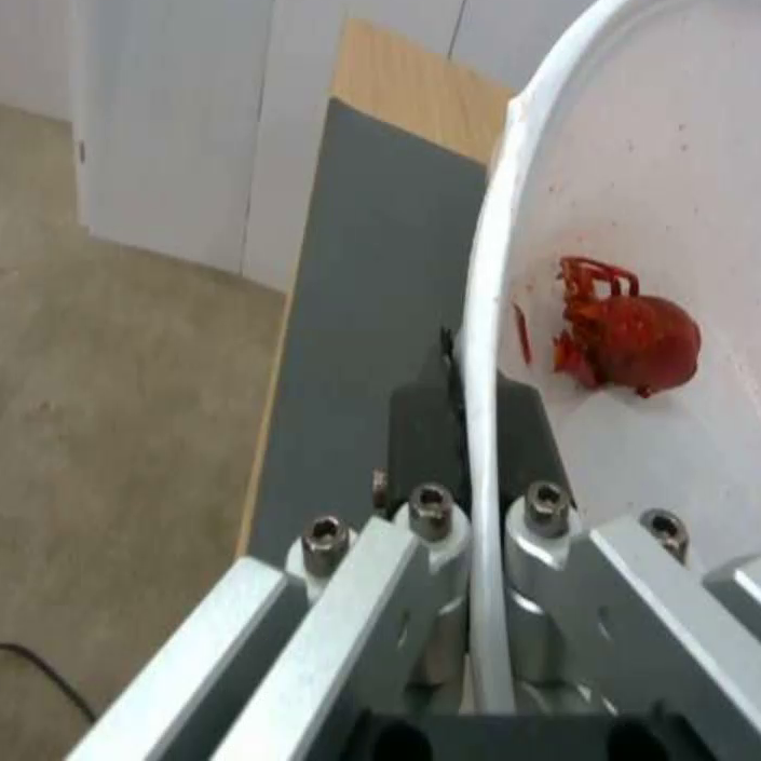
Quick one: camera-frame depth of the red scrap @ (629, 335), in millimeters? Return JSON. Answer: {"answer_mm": 191}
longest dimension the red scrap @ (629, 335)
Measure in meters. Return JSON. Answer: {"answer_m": 0.052}
